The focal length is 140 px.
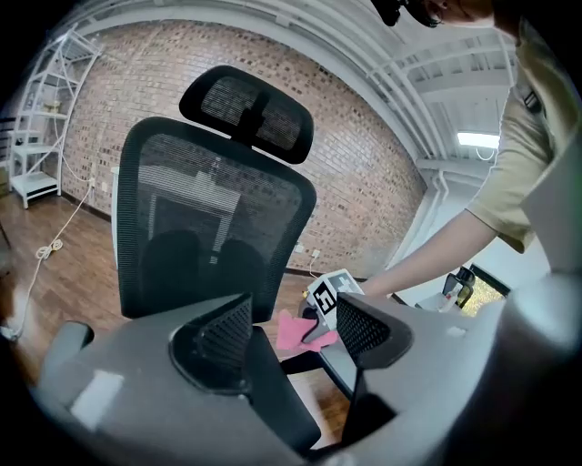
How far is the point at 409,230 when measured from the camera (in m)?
2.308

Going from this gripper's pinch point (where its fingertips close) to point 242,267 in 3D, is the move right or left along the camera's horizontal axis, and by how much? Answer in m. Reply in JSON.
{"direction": "left", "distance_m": 0.142}

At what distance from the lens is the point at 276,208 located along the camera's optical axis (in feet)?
1.210

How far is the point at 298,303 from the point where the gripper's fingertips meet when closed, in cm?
135.7

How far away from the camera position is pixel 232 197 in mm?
304

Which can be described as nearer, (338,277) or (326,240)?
(338,277)

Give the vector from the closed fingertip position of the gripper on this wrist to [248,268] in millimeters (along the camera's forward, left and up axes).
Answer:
(242, 128, -55)

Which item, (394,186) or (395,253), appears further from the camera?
(395,253)

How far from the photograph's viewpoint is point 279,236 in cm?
38.7

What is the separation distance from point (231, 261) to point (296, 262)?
139.4cm

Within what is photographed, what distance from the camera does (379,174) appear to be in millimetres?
1597

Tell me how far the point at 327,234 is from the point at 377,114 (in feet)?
5.533

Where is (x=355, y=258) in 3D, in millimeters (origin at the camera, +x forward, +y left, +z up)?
(2011, -964, -475)

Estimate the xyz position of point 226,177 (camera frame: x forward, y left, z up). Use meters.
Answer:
(0.290, 0.153, 0.115)

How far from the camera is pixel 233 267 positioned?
32.9 centimetres

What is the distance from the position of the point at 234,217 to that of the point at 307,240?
1.340 metres

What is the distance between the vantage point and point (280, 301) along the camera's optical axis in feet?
3.930

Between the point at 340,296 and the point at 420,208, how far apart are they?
3.357 metres

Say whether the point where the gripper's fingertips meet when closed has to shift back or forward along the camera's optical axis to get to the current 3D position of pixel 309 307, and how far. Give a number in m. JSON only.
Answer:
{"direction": "forward", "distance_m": 0.188}

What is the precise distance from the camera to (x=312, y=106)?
1.061 m

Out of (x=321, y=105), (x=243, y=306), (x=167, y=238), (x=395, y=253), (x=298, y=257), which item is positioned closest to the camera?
(x=243, y=306)

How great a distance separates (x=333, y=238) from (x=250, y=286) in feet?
4.931

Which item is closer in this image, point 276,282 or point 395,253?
point 276,282

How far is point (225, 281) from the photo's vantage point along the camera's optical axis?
322 mm

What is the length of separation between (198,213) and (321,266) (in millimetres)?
1762

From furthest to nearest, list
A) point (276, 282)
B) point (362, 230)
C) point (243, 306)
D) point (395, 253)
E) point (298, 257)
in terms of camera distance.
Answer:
point (395, 253) → point (362, 230) → point (298, 257) → point (276, 282) → point (243, 306)

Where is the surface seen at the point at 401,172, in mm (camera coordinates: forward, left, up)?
(1725, -1682, 858)
